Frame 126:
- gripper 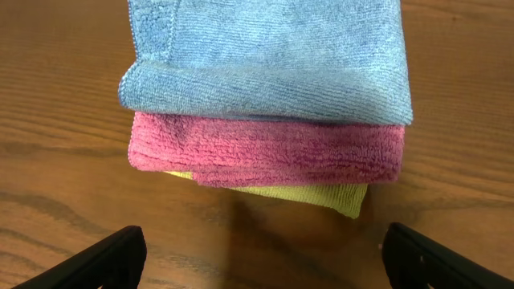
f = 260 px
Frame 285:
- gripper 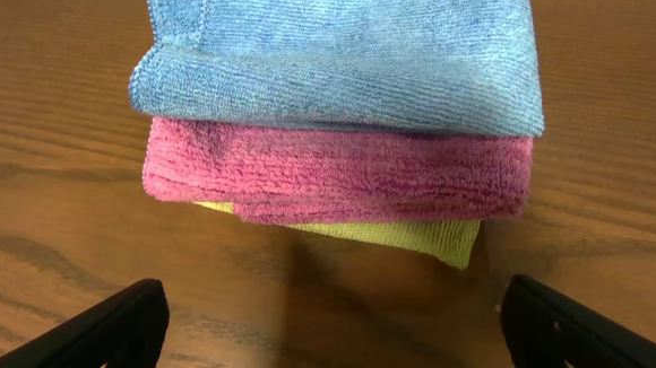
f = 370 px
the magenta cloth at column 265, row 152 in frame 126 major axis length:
15.2 centimeters
